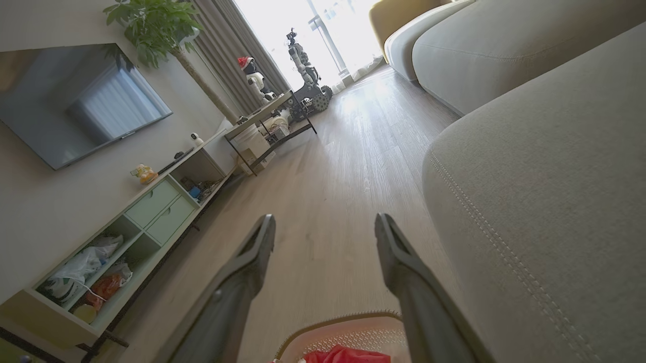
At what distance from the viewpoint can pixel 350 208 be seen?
1.086 meters

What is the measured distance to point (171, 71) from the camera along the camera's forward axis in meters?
3.007

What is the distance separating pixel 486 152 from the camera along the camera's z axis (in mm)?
319

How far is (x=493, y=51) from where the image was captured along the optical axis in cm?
61.6

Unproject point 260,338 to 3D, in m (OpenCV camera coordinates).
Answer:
(-0.188, 0.485, 0.777)

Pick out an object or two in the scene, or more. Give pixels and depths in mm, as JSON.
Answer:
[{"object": "potted plant", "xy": [152, 24], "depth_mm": 2722}, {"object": "television", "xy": [75, 105], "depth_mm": 1819}]

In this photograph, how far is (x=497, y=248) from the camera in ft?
0.776

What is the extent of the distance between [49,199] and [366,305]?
6.475 feet

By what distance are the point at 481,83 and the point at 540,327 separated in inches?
27.40

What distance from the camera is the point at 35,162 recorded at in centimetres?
150.7

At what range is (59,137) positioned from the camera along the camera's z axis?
1.629 metres

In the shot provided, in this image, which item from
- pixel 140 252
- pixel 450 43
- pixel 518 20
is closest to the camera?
pixel 518 20

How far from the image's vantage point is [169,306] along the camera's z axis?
132.7cm

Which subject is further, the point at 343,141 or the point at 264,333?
the point at 343,141

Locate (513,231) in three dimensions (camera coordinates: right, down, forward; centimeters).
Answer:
(17.7, 4.5, 23.0)

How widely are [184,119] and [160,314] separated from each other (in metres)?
2.188

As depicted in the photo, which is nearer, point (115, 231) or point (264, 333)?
point (264, 333)

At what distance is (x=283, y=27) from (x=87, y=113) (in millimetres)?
2822
